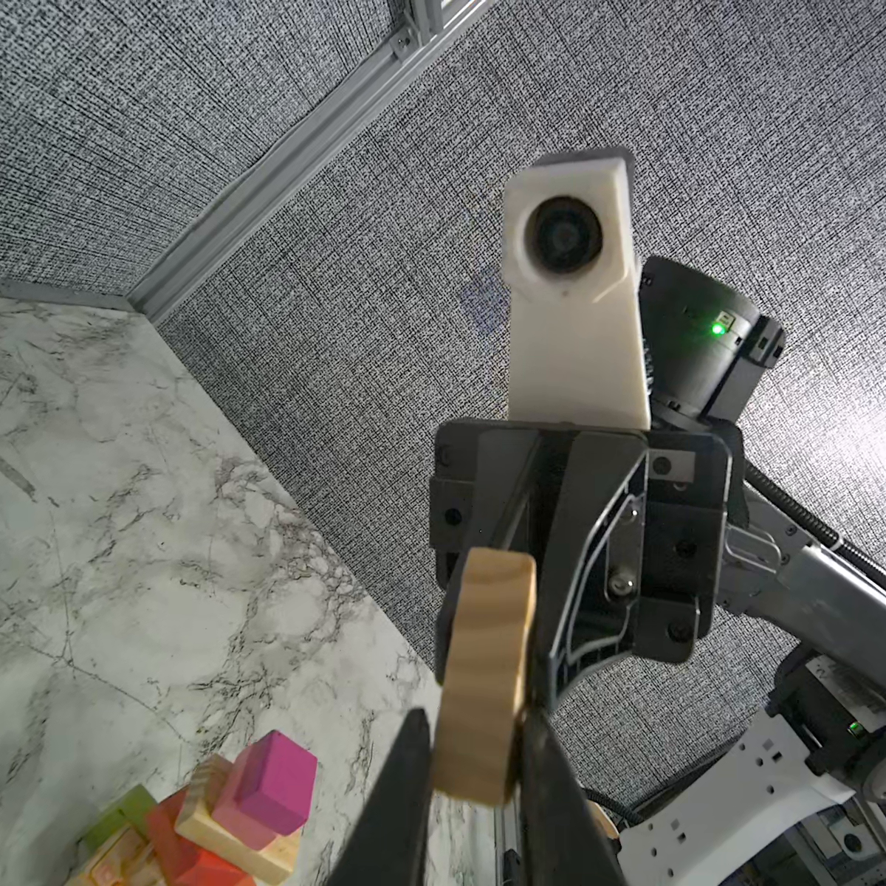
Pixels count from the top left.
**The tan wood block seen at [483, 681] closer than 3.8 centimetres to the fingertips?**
Yes

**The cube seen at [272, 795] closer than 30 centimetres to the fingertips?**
Yes

